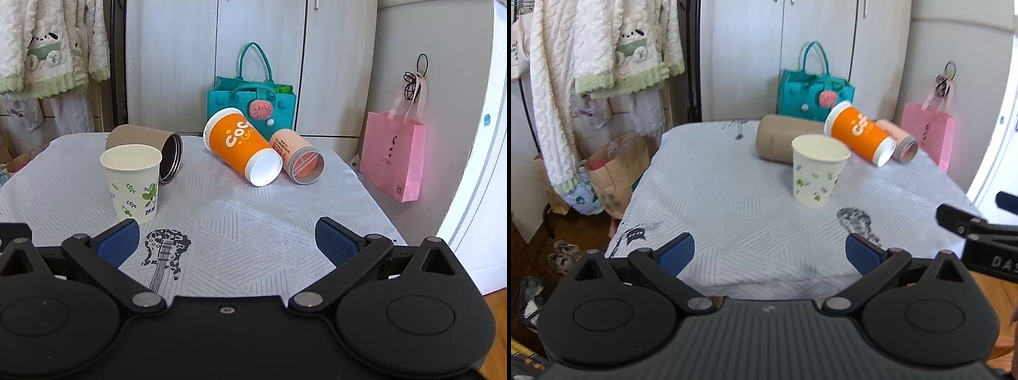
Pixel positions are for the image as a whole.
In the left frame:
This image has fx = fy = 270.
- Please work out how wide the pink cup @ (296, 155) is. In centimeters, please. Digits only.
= 5.6
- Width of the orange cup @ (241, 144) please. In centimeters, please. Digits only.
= 7.0
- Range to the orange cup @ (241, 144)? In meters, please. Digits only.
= 0.406
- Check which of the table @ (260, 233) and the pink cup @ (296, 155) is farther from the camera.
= pink cup
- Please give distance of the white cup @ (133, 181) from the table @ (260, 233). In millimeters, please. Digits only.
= 153
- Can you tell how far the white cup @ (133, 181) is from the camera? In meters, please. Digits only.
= 0.276
